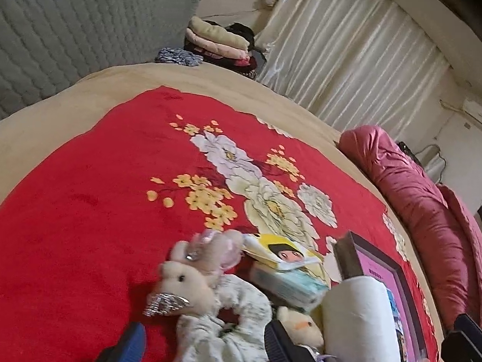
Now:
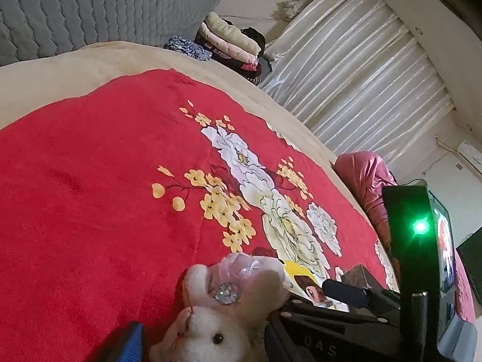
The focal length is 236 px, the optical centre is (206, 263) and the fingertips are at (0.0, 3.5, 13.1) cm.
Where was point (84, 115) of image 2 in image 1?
[90, 147]
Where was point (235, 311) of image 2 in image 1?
[199, 264]
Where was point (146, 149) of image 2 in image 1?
[141, 166]
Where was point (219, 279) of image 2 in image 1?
[190, 246]
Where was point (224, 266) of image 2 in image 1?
[195, 238]
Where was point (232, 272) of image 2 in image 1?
[199, 241]
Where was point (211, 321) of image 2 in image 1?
[176, 268]
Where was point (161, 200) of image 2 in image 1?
[155, 202]
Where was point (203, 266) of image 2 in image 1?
[185, 241]
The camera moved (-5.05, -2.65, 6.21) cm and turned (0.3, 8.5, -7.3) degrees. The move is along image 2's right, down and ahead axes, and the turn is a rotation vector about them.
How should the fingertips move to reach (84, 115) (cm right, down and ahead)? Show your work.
Same point in image 1: (90, 147)
Lens distortion: too large to triangulate
Depth ≈ 17.8 cm
Right of the camera ≈ -12.2 cm
Down from the camera ≈ -14.8 cm
Offset = (right, down, depth) - fingertips = (-12.2, -14.8, 17.8) - (0.0, 3.5, 13.1) = (-12.2, -18.3, 4.7) cm
Between the fingers? no
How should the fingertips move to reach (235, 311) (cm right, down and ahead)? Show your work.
Same point in image 1: (199, 264)
Lens distortion: small
With the camera's turn undone = (199, 264) rotated by (-0.3, -8.5, 7.3) degrees = (163, 262)
Disparity in x = 163 - 235 = -72 px
Pixels from centre = 163 - 206 = -43 px
Depth = (focal length · move right - pixels from centre · move ahead) / disparity = (236 · (-5.05) - (-43) · 6.21) / (-72) = (-1191.8 - (-267.03)) / (-72) = -924.77 / (-72) = 12.8 cm
Right of the camera = (x - centre x) · depth / focal length = (235 - 206) · 12.8 / 236 = 1.6 cm
Down from the camera = (y - centre y) · depth / focal length = (311 - 263) · 12.8 / 236 = 2.6 cm
Offset = (right, down, depth) - fingertips = (1.6, 2.6, 12.8) - (0.0, 3.5, 13.1) = (1.6, -0.9, -0.3) cm
Between the fingers? yes
